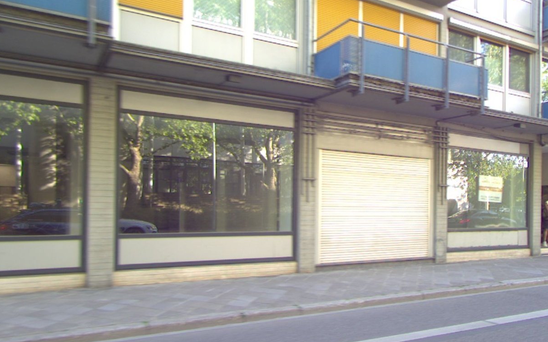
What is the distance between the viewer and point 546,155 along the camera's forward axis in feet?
49.6

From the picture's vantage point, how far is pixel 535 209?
42.6 ft

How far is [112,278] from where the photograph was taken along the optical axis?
7812 mm

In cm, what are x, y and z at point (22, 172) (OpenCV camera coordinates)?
(-1050, 8, 1963)

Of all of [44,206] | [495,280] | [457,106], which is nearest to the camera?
[495,280]

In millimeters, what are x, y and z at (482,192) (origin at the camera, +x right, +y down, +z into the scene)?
(5889, 581, 12227)

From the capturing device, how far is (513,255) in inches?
483

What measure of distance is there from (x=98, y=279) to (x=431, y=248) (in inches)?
308

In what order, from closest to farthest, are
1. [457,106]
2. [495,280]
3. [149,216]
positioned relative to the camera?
[495,280], [457,106], [149,216]

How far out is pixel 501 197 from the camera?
1370 centimetres

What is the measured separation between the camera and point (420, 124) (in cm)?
1117

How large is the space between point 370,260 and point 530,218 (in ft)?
20.3

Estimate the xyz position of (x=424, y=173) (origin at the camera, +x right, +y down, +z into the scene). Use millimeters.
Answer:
(3863, 68, 11212)

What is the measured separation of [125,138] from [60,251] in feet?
24.5

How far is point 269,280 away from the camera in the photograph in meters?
8.33

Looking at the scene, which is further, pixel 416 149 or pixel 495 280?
pixel 416 149

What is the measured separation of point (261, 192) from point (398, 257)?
378 centimetres

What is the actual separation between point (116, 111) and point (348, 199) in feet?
16.7

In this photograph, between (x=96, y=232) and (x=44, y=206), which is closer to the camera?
(x=96, y=232)

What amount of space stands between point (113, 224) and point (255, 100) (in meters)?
3.57

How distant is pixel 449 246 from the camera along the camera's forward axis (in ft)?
37.6

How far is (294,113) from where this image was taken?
9.59 metres

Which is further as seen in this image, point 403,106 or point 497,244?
point 497,244
